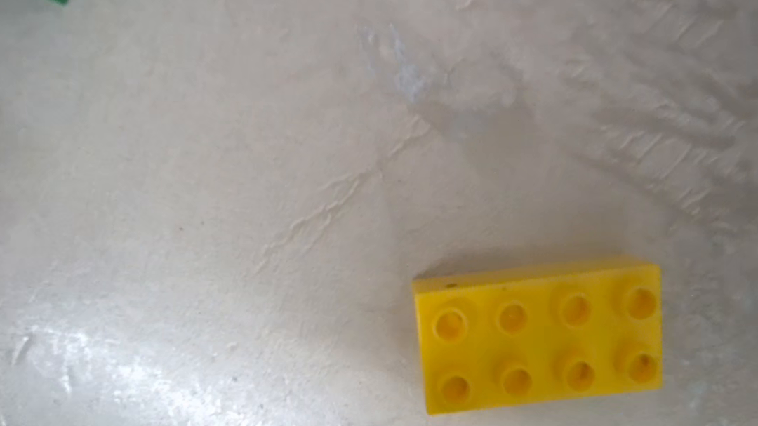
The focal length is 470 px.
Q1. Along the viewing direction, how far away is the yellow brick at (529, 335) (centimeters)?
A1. Looks like 12.5 cm.

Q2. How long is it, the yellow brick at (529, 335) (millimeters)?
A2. Probably 63 mm.

